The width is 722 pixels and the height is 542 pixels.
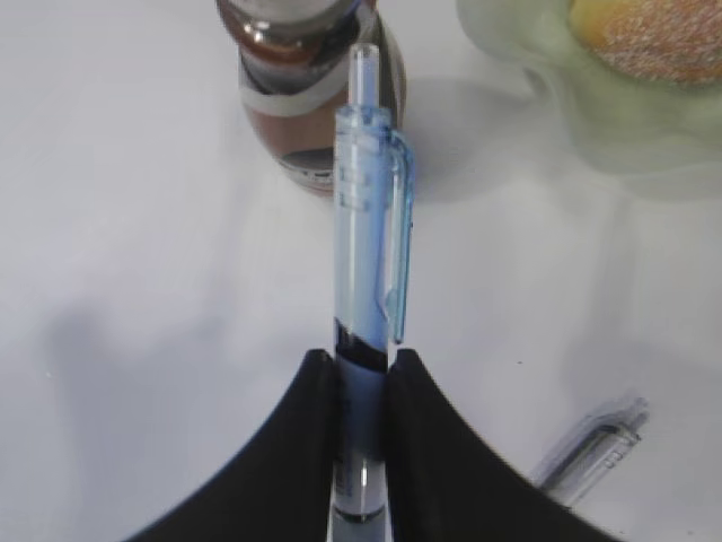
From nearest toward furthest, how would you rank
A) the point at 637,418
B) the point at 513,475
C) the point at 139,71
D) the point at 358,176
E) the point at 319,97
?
the point at 513,475 → the point at 358,176 → the point at 319,97 → the point at 637,418 → the point at 139,71

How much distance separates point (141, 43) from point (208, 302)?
0.134 meters

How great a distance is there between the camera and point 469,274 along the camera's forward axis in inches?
10.28

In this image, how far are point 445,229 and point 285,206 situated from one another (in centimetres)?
7.7

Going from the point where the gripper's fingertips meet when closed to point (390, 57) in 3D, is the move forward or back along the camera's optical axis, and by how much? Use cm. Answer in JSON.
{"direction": "forward", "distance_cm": 4.5}

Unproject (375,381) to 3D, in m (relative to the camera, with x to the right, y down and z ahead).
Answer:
(0.002, 0.026, 0.108)

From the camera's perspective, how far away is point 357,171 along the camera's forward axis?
0.340 ft

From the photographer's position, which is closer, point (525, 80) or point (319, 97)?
point (319, 97)

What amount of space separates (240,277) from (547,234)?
0.147 metres

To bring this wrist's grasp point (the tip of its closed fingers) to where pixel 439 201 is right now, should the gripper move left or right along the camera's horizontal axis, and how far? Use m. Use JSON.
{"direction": "right", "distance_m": 0.038}

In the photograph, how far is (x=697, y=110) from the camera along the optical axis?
25.7 centimetres

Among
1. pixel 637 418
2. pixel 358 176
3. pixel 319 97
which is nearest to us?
pixel 358 176

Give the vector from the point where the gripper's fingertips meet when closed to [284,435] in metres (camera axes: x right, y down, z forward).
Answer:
(-0.011, 0.002, -0.038)

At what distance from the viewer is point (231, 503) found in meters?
0.067

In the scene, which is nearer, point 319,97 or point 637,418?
point 319,97

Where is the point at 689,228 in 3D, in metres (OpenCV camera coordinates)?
(0.150, -0.010, 0.257)

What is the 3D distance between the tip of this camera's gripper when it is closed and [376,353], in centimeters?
1.5

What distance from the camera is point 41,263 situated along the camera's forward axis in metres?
0.274

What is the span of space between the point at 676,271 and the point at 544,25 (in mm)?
130

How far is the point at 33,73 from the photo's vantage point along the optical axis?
282 millimetres

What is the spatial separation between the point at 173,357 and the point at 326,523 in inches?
7.67

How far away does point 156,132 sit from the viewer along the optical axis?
0.902ft

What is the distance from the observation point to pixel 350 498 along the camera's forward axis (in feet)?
0.364

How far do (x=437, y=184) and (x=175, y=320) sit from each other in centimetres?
14.2

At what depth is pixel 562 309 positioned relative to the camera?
10.15 inches

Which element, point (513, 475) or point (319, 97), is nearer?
point (513, 475)

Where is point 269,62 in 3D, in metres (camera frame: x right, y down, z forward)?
(-0.023, -0.045, 0.134)
